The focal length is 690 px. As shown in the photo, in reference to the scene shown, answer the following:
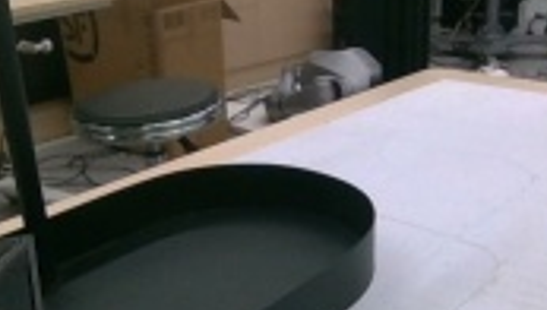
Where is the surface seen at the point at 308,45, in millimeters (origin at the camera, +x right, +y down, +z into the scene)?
(185, -560, 3635)

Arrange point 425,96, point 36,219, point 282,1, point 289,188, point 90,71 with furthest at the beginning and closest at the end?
point 282,1 > point 90,71 > point 425,96 > point 289,188 > point 36,219

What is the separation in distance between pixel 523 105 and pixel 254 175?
321 mm

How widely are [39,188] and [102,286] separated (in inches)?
2.31

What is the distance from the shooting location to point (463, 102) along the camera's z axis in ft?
2.129

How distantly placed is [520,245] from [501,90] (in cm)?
34.6

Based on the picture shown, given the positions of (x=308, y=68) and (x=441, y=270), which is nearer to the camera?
(x=441, y=270)

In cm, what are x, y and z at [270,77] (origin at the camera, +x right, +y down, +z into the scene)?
(-1.1, -38.3, 351.0)

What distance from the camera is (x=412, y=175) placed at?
47.9cm

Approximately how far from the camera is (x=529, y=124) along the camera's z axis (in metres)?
0.576

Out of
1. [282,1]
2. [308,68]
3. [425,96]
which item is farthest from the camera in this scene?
[282,1]

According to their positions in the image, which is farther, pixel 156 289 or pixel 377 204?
pixel 377 204

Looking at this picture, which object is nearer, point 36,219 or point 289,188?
point 36,219

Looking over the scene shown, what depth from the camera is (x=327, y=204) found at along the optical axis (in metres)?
0.406

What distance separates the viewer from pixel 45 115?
2.699 m

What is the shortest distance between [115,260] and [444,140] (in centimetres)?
28.9

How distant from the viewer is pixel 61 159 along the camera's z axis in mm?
2554

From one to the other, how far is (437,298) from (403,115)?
1.016 feet

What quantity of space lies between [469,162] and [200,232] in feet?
0.694

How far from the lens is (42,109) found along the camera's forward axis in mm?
2682

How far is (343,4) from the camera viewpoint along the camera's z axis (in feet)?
11.315

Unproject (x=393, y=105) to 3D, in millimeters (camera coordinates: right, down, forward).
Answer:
(113, -45, 644)

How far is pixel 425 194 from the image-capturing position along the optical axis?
0.446 metres
